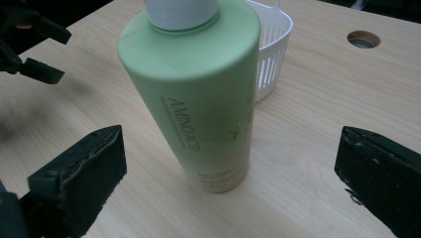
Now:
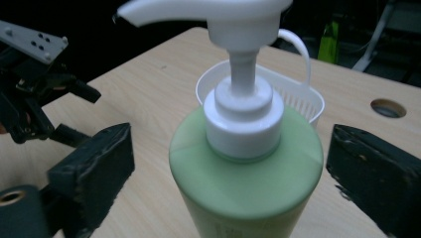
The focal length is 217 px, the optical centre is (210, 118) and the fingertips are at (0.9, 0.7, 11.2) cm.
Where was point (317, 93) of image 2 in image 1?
[286, 15]
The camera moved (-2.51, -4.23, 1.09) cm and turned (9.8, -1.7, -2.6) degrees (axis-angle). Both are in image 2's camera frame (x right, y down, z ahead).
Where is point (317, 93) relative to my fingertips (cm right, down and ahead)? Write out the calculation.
Match in image 1: (286, 15)
Lens distortion: small
Corrected for the turn = (286, 15) rotated by (-9.8, 1.7, 2.6) degrees = (292, 60)
Shift in y = 60 − 93 = -33 px
Pixels from centre = 60 − 118 = -58 px
Depth = (focal length × move down − pixels from centre × move ahead) ÷ shift = (217 × (-4.23) − (-58) × 1.09) ÷ (-33) = (-917.91 − (-63.22)) ÷ (-33) = -854.69 ÷ (-33) = 25.9 cm
Right of the camera = (x − centre x) × depth ÷ focal length = (317 − 210) × 25.9 ÷ 217 = 12.8 cm
Down from the camera = (y − centre y) × depth ÷ focal length = (93 − 118) × 25.9 ÷ 217 = -3.0 cm
From the fingertips = (right, down, depth) − fingertips = (12.8, -3.0, 25.9) − (0.9, 0.7, 11.2) = (11.9, -3.7, 14.7) cm
Between the fingers? no
